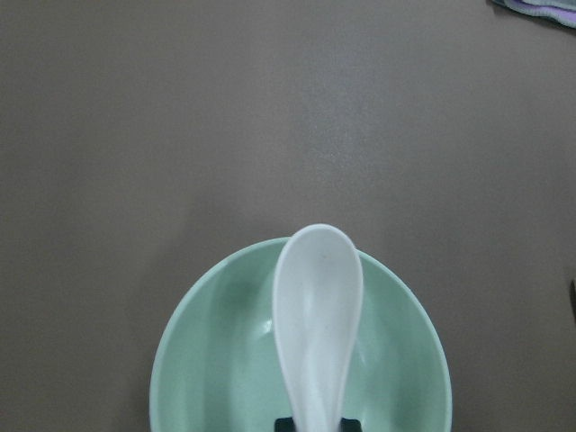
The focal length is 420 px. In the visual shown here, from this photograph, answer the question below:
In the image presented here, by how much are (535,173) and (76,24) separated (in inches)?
13.89

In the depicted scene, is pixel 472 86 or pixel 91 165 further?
pixel 472 86

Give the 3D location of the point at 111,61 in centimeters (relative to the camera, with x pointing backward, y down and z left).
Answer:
(-28.2, -10.6, 11.9)

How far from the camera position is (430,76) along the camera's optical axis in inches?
13.21

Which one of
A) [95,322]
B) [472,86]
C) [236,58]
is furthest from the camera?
[472,86]

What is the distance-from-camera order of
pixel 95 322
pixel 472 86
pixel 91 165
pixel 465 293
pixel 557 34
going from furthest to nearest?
pixel 557 34 → pixel 472 86 → pixel 465 293 → pixel 91 165 → pixel 95 322

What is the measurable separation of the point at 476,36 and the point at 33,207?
1.199ft

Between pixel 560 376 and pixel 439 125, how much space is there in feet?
0.626

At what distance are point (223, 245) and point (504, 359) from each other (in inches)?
7.57

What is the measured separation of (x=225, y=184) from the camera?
0.268 meters

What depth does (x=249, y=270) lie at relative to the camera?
207mm

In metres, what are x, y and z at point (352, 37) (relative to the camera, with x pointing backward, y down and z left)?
(-0.333, -0.144, -0.051)

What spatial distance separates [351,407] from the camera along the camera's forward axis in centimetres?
23.0

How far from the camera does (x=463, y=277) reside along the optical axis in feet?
0.920

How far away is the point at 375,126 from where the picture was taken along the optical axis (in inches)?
12.12

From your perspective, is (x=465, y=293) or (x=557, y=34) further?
(x=557, y=34)

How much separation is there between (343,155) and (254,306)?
0.127 m

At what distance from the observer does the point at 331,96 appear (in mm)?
309

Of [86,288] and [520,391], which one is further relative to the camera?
[520,391]

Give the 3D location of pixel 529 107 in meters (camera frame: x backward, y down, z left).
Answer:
(-0.347, -0.092, -0.200)

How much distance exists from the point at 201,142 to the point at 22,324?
14.5 cm

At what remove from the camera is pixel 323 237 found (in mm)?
177

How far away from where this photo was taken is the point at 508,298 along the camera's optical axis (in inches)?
11.10
